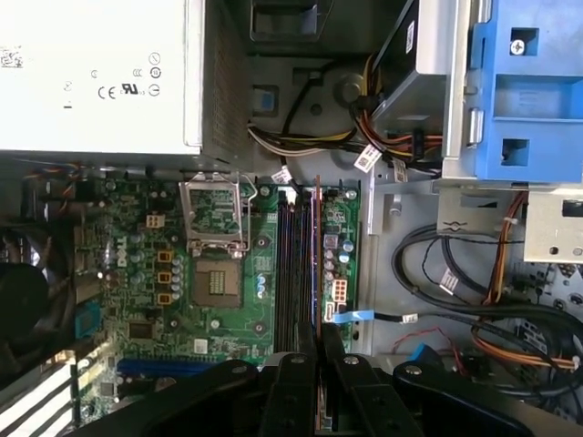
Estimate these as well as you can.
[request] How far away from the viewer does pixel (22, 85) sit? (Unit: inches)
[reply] ~6.3 inches
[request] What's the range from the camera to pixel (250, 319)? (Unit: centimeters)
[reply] ~31.4 centimeters
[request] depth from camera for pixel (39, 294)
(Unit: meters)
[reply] ~0.230 meters
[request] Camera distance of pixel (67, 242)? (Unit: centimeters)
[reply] ~25.5 centimeters
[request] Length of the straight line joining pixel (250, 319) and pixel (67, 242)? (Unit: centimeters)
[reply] ~15.4 centimeters
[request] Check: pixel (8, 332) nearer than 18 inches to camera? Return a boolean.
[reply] true
